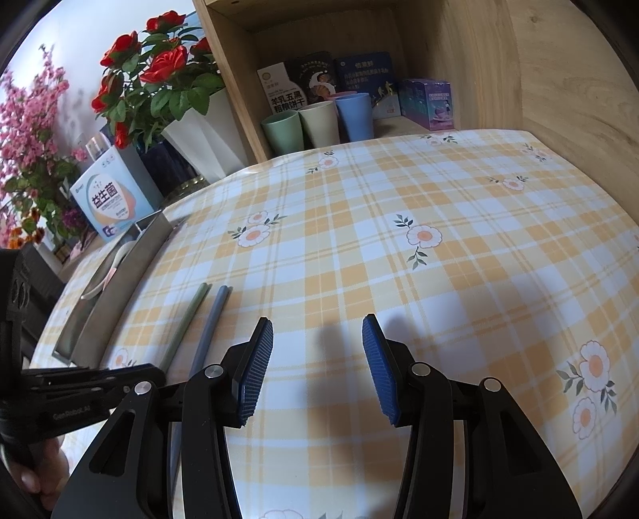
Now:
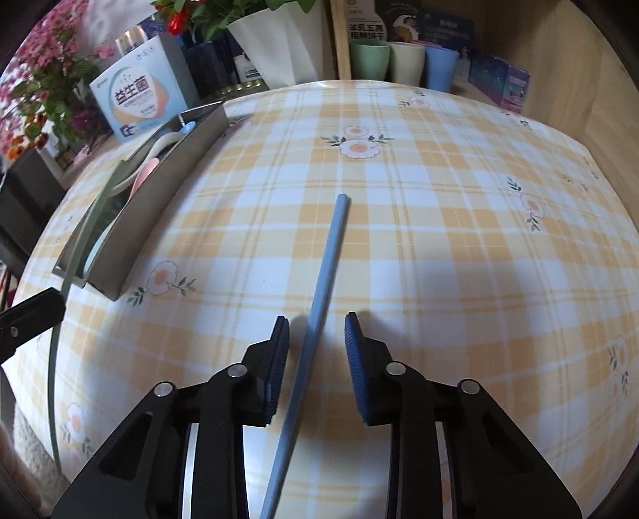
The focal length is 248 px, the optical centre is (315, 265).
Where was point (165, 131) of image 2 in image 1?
[127, 238]
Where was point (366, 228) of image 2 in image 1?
[237, 311]
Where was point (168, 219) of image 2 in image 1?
[126, 317]
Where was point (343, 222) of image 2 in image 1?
[222, 310]
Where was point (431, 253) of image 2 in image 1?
[283, 325]
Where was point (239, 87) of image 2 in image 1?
[192, 181]
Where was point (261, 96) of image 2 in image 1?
[199, 194]
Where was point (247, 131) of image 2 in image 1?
[183, 234]
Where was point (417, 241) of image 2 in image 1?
[273, 317]
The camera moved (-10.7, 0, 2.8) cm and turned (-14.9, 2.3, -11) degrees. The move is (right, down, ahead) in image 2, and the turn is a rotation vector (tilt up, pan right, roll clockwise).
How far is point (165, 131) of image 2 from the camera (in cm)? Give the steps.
Same point in image 1: (127, 238)
Lens distortion: too large to triangulate
Estimated depth ≈ 26.4 cm
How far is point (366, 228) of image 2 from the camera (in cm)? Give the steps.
Same point in image 1: (237, 311)
Lens distortion: small
With the camera's turn undone = (237, 311) rotated by (14.9, -2.3, 11) degrees = (225, 230)
Parallax in x = 225 - 366 = -141 px
Pixels from centre = 225 - 315 = -90 px
Depth = (focal length × move right - pixels from centre × move ahead) / parallax = (248 × (-10.7) - (-90) × 2.8) / (-141) = (-2653.6 - (-252)) / (-141) = -2401.6 / (-141) = 17.0 cm
